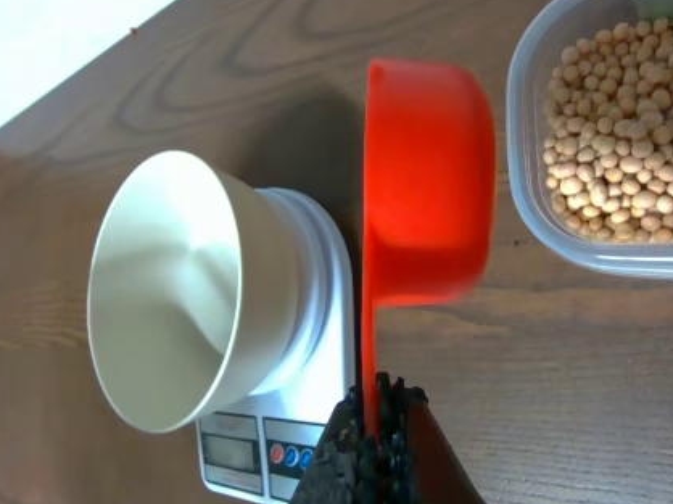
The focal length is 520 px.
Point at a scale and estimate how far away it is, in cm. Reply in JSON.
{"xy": [261, 433], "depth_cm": 36.0}
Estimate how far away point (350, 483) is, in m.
0.068
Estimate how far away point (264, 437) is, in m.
0.358
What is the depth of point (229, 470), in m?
0.383
